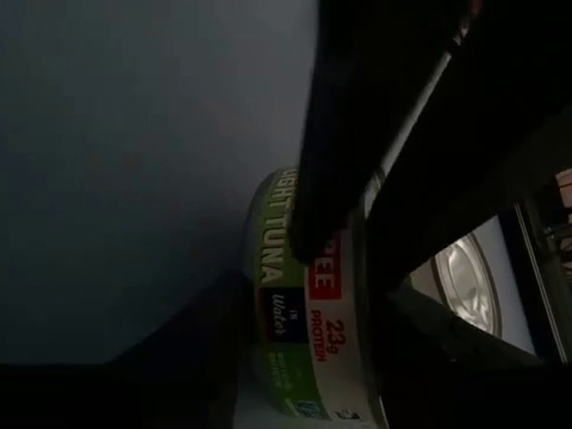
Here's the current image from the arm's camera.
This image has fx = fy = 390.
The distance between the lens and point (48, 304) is 9.0 cm.
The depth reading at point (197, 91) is 15.2 cm.
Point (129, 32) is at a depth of 13.5 cm.
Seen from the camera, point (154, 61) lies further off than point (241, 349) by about 4.5 cm.
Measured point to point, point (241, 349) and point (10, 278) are 5.7 cm apart.
